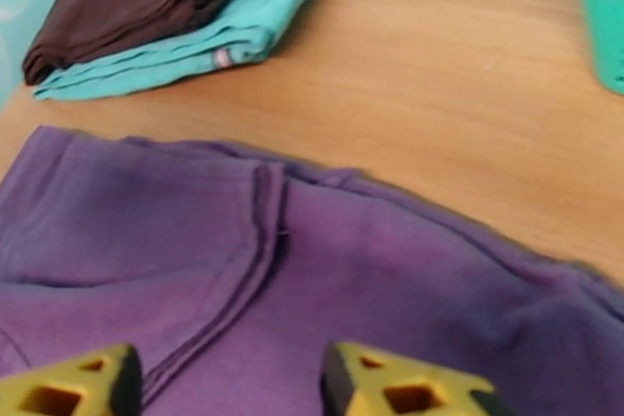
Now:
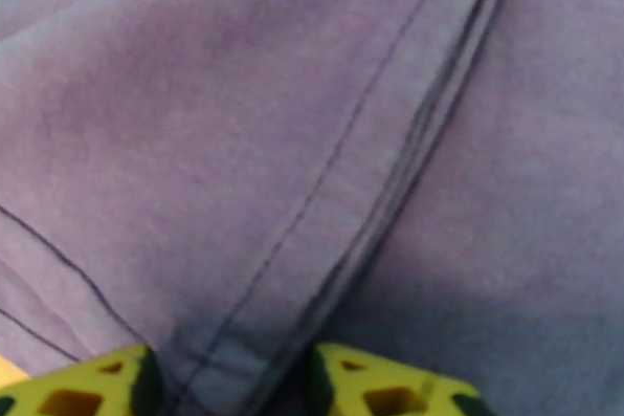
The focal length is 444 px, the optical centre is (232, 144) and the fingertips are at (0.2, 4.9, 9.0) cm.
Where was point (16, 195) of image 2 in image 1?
[26, 345]
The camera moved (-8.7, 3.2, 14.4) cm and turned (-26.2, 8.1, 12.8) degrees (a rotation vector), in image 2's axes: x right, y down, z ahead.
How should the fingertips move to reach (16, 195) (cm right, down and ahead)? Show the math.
Match in image 1: (26, 345)
Lens distortion: too large to triangulate
Estimated depth ≈ 11.7 cm
Right of the camera ≈ -6.3 cm
Down from the camera ≈ 1.5 cm
Offset = (right, down, depth) - fingertips = (-6.3, 1.5, 11.7) - (0.2, 4.9, 9.0) = (-6.5, -3.4, 2.7) cm
If I closed now, would that point be between the fingertips? no
